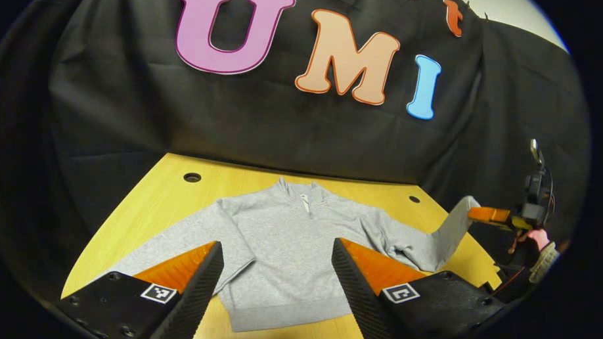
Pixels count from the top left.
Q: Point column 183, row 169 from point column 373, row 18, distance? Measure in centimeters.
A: 81.1
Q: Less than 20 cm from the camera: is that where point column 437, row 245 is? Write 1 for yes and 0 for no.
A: 0
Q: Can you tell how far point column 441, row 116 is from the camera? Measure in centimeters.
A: 71.1
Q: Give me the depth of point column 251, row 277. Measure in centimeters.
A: 32.9
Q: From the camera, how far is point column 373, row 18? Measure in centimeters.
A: 45.8
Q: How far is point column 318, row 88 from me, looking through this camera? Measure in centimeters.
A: 56.8
